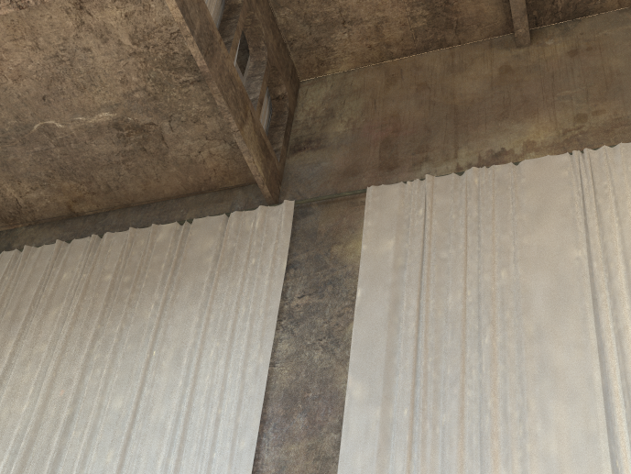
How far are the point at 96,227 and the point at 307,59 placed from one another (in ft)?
13.3

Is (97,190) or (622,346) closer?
(622,346)

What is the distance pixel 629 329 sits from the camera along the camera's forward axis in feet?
25.5

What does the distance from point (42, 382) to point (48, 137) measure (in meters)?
3.44

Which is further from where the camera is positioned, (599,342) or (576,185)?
(576,185)

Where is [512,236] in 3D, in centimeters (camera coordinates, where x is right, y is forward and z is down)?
(220, 910, 0)

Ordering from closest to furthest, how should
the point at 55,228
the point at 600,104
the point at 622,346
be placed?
1. the point at 622,346
2. the point at 600,104
3. the point at 55,228

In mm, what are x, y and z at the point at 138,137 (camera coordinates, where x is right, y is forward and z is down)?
(-2384, 11101, -1313)

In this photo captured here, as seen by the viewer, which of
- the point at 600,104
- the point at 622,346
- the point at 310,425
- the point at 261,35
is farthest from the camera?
the point at 261,35

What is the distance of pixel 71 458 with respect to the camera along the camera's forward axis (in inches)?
349

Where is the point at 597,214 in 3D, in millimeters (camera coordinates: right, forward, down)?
(3081, 8909, -230)

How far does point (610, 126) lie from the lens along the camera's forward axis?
999cm

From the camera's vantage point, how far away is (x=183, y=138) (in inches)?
434

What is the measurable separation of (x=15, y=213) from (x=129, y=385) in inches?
174

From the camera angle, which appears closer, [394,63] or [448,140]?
[448,140]

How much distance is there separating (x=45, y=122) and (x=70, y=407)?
3.97 metres

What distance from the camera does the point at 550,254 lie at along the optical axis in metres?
8.72

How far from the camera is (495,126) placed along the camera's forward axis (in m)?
10.7

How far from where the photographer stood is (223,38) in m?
10.5

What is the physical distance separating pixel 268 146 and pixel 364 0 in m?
2.58

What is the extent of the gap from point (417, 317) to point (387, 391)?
93 cm

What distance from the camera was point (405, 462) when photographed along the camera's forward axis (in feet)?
24.4

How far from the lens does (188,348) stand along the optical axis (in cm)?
943
